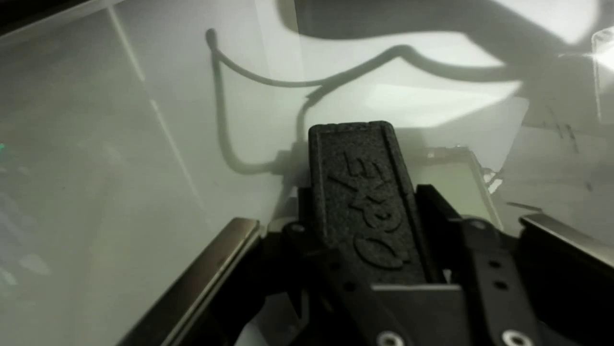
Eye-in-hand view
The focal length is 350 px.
Q: What is the depth value of the spot at (442, 299)?
Options: 47 millimetres | 93 millimetres
A: 93 millimetres
